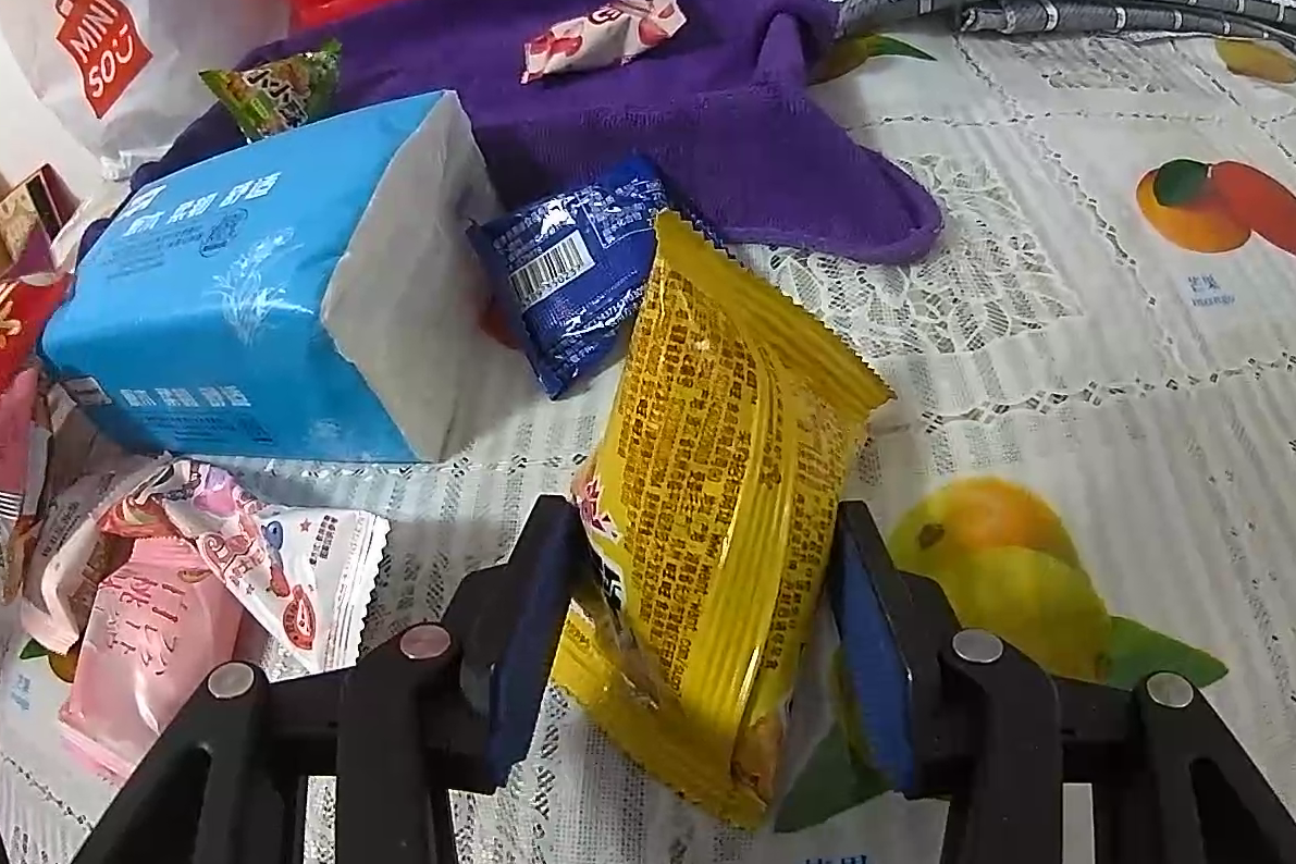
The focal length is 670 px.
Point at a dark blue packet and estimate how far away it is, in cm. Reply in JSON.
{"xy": [579, 270], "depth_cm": 16.4}
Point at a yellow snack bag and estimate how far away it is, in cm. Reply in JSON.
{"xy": [721, 466], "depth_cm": 10.0}
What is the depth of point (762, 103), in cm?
17.1
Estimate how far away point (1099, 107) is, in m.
0.214
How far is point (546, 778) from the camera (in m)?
0.101
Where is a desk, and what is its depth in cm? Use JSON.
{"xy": [1233, 368], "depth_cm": 13.2}
